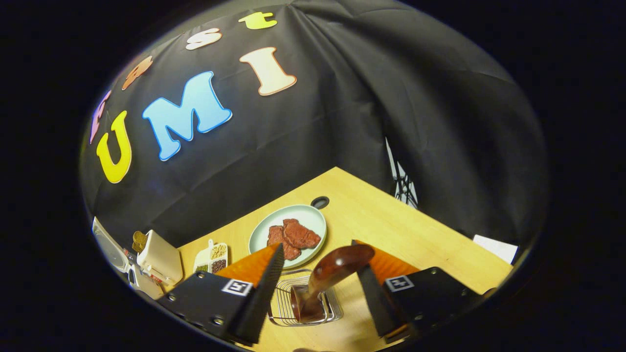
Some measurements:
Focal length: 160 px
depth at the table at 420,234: 229 millimeters
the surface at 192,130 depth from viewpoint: 438 millimeters
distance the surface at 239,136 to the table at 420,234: 639 millimeters
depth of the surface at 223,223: 567 millimeters
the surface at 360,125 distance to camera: 611 millimeters
